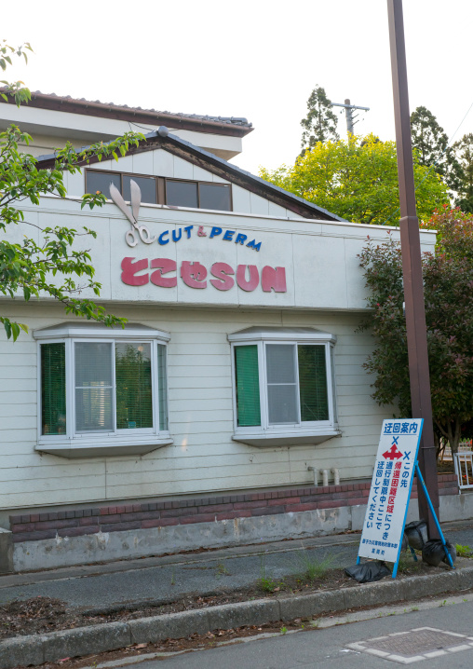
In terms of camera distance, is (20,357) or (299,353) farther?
(299,353)

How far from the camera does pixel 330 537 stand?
10.5 m

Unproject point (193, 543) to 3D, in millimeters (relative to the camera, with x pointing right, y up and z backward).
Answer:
(-617, -2977, -9672)

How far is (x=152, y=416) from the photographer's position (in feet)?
34.0

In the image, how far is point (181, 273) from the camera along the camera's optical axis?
34.6 feet

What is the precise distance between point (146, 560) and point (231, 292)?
426 cm

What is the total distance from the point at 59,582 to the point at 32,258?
438 centimetres

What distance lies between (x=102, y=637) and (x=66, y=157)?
4.75 metres

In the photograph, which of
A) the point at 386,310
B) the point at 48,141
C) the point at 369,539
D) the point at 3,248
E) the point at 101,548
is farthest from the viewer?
the point at 48,141

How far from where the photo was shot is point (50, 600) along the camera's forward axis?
22.6 ft

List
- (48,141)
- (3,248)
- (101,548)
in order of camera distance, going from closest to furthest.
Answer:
1. (3,248)
2. (101,548)
3. (48,141)

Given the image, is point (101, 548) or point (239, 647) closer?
point (239, 647)

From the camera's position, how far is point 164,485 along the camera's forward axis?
10.5m

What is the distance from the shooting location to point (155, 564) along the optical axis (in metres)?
8.86

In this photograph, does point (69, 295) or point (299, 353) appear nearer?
point (69, 295)

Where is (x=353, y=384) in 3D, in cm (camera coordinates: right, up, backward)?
(209, -89, -1212)

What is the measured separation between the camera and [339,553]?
29.4 feet

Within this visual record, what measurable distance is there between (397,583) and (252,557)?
2.41m

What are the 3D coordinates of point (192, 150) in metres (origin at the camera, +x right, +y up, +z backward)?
(-0.85, 3.52, -12.99)

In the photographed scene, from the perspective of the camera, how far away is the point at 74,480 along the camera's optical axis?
32.5ft

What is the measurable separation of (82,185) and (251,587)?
771cm

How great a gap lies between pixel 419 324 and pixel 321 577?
10.3ft

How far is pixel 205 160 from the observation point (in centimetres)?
1309
